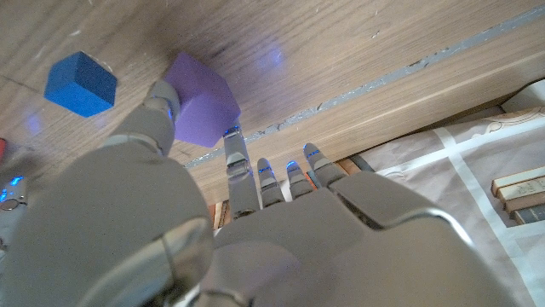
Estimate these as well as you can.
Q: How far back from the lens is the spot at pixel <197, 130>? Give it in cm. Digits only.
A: 14.2
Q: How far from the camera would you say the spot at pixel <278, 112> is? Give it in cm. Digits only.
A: 23.7
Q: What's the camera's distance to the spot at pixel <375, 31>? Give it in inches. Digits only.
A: 6.5
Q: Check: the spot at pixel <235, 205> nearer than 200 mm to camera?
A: Yes.
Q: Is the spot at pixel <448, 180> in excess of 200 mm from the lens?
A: Yes.
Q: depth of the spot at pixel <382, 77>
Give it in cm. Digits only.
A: 22.2
